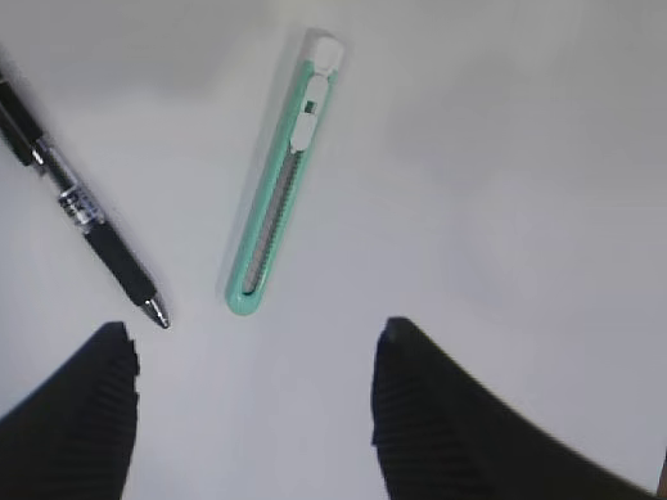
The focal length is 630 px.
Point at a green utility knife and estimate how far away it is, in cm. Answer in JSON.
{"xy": [323, 53], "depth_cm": 27.4}
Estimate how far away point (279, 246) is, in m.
0.289
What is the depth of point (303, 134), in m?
0.275
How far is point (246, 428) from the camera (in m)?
0.295
